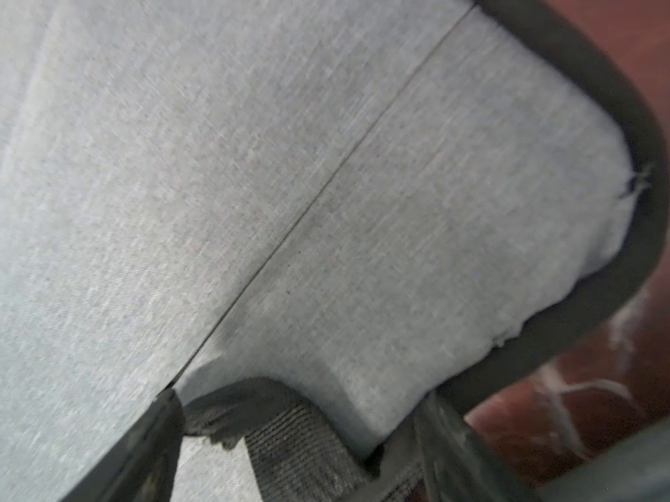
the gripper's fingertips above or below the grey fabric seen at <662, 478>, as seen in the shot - above
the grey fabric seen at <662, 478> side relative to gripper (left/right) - right
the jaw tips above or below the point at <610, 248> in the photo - below
